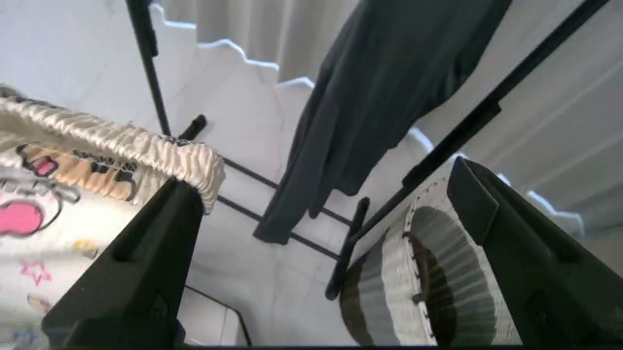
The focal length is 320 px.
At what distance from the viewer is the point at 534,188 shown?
1.38 metres

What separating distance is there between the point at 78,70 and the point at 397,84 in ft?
4.32

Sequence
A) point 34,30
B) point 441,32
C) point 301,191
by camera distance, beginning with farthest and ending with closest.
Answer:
point 34,30 → point 301,191 → point 441,32

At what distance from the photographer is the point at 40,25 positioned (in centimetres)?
129.6

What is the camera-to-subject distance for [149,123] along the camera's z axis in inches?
46.96

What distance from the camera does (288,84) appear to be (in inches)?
57.49

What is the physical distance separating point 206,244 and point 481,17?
944 millimetres

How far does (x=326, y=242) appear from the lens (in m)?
1.13

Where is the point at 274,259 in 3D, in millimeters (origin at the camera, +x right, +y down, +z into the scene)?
(-117, 283, 1056)

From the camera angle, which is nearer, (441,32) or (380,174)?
(441,32)

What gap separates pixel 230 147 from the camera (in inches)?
48.61

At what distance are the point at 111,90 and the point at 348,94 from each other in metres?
1.14

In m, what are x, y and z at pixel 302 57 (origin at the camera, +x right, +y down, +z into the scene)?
(-0.028, -0.518, 1.382)

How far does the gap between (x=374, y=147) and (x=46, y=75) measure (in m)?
1.30

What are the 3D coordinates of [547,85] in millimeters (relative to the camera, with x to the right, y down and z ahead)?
(798, -301, 1032)

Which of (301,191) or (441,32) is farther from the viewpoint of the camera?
(301,191)

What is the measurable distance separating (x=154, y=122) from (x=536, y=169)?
1571 millimetres

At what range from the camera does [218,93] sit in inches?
53.27

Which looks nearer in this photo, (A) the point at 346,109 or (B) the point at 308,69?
(A) the point at 346,109

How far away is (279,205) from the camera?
2.453 feet

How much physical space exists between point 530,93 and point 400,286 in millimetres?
877

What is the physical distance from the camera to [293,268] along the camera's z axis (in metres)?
1.05

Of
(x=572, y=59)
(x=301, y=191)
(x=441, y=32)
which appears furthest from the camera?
(x=572, y=59)
